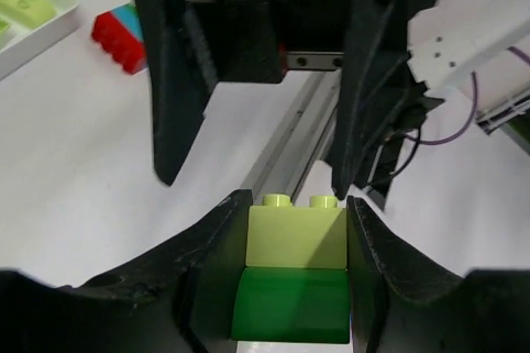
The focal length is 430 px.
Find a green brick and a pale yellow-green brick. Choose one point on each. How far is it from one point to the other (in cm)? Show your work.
Green brick: pixel (284, 305), depth ≈ 11.8 cm
Pale yellow-green brick: pixel (288, 236), depth ≈ 13.5 cm
Offset in the image plane ≈ 1.6 cm
Depth offset = 13.5 - 11.8 = 1.7 cm
Straight-line distance = √(offset in the image plane² + depth offset²) = √(1.6² + 1.7²) = 2.3 cm
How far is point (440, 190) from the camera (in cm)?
71.2
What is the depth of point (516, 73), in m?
0.823
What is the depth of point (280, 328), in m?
0.116
